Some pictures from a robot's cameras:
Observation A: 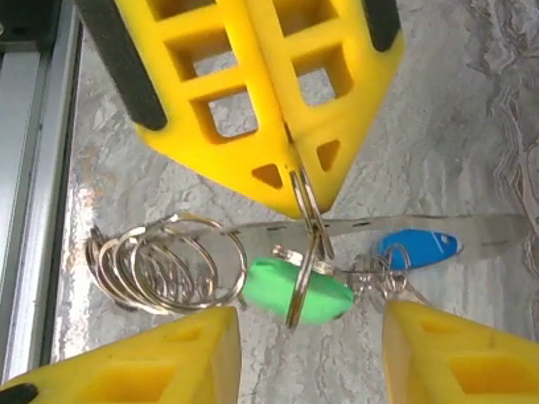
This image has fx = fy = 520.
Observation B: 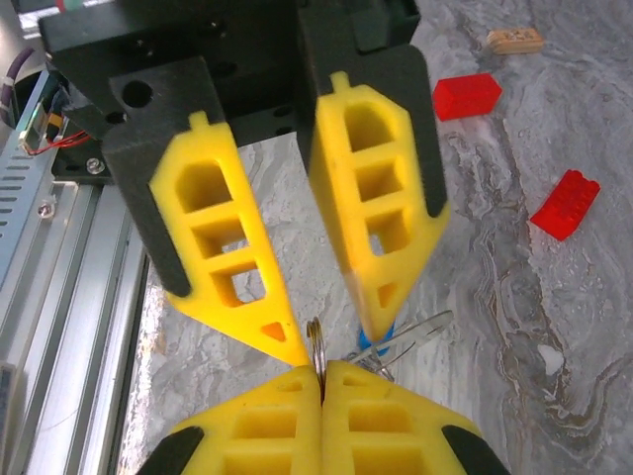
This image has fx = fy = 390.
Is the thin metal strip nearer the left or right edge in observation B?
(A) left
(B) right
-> A
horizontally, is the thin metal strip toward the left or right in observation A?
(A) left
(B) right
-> B
